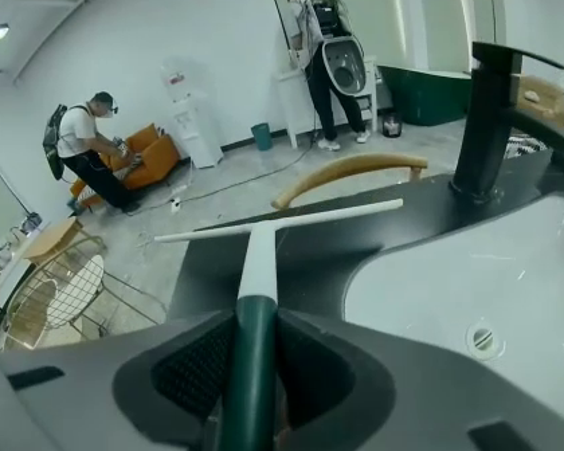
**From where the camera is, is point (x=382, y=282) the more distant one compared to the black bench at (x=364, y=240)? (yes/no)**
No

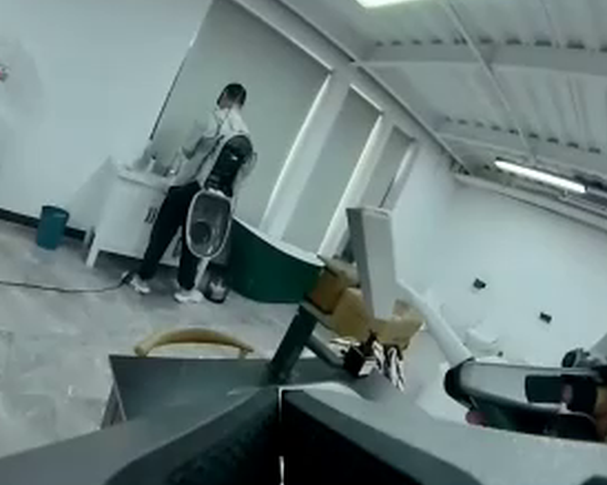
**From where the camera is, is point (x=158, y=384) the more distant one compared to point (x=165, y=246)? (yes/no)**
No

